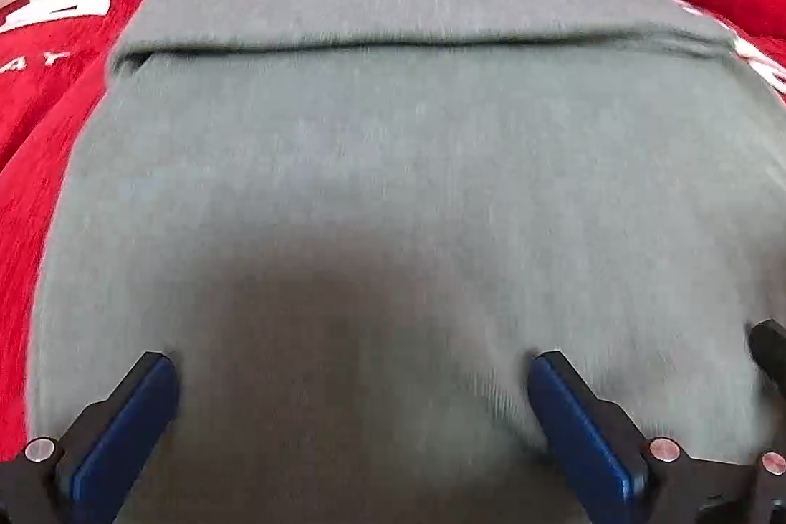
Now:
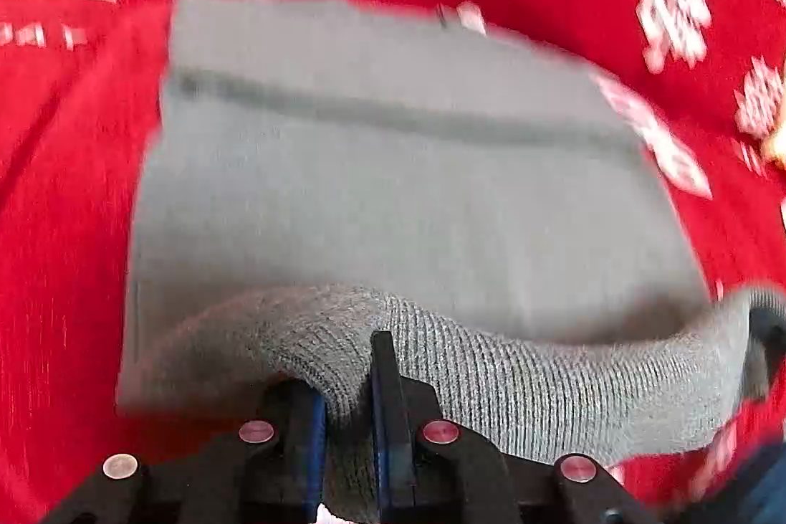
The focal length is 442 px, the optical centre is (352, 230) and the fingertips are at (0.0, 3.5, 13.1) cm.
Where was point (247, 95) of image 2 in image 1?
[210, 53]
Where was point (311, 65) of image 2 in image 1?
[293, 10]
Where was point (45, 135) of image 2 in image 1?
[16, 153]
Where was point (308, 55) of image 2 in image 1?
[289, 1]
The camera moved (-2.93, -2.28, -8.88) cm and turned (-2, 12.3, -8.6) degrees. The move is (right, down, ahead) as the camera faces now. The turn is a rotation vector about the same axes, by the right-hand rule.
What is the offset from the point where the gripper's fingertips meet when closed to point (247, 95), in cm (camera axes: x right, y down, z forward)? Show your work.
Match in image 1: (210, 53)
Lens distortion: large, but it has little effect on this depth
Without the rotation = (210, 53) rotated by (2, -12.3, 8.6) degrees = (127, -12)
Parallax in x = 127 - 247 = -120 px
Pixels from centre = 127 - 352 = -225 px
Depth = (focal length * move right - pixels from centre * move ahead) / parallax = (442 * (-2.93) - (-225) * (-8.88)) / (-120) = (-1295.06 - 1998) / (-120) = -3293.06 / (-120) = 27.4 cm
Right of the camera ≈ -6.9 cm
Down from the camera ≈ -8.9 cm
Offset = (right, down, depth) - fingertips = (-6.9, -8.9, 27.4) - (0.0, 3.5, 13.1) = (-6.9, -12.4, 14.3) cm
Between the fingers? no
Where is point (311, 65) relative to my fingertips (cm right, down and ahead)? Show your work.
Match in image 1: (293, 10)
Lens distortion: too large to triangulate
Depth ≈ 31.9 cm
Right of the camera ≈ -3.1 cm
Down from the camera ≈ -12.6 cm
Offset = (right, down, depth) - fingertips = (-3.1, -12.6, 31.9) - (0.0, 3.5, 13.1) = (-3.1, -16.1, 18.8) cm
Between the fingers? no
